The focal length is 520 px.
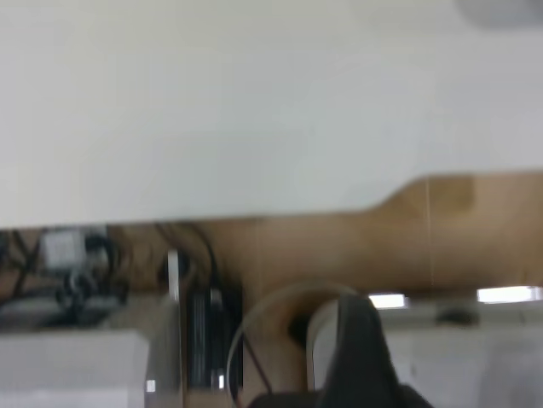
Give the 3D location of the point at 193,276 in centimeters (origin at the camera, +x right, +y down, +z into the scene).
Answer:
(-18.2, 16.7, 121.1)

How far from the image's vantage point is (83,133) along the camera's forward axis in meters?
0.409

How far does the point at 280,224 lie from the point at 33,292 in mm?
574

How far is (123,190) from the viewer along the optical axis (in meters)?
0.409

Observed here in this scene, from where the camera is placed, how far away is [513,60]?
1.390 ft

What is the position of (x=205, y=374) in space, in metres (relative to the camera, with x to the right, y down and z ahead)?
(-0.150, 0.390, 1.199)

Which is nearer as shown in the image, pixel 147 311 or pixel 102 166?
pixel 102 166

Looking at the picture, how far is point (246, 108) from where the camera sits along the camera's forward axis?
41.4cm

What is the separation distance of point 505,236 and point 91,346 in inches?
38.18

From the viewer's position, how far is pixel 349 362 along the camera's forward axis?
93 mm

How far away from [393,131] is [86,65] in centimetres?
24.5

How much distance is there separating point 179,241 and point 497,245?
76.1cm

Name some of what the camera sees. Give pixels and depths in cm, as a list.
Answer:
- wooden floor (340, 247): 125.0 cm

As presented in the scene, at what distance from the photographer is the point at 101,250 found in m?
1.179

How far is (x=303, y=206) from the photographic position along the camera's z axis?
0.415 meters

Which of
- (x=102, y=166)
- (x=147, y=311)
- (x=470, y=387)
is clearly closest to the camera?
(x=102, y=166)

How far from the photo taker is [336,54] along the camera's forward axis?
1.370ft

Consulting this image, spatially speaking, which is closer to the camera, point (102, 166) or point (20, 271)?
point (102, 166)
